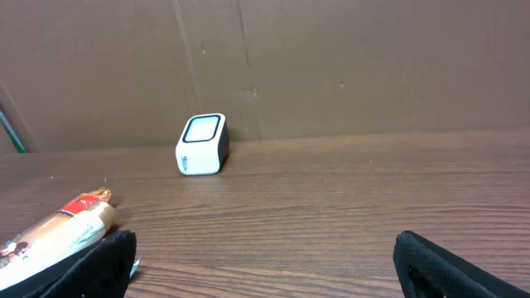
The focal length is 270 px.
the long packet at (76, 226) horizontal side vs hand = Left
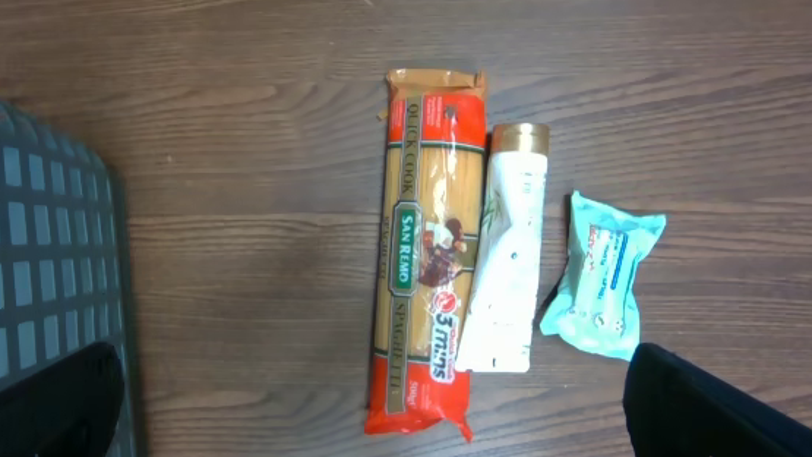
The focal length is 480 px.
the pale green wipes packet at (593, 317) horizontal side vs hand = Right
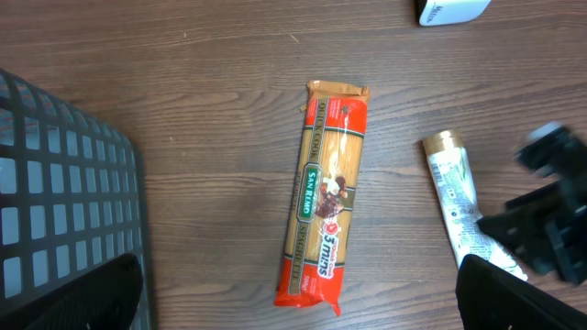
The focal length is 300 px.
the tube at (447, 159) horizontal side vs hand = Right
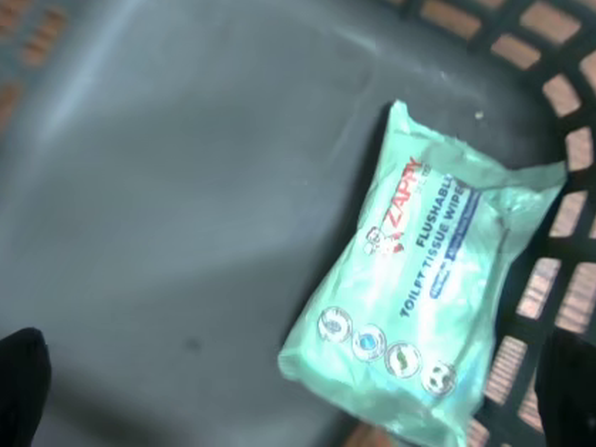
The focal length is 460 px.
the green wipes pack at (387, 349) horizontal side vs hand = Right
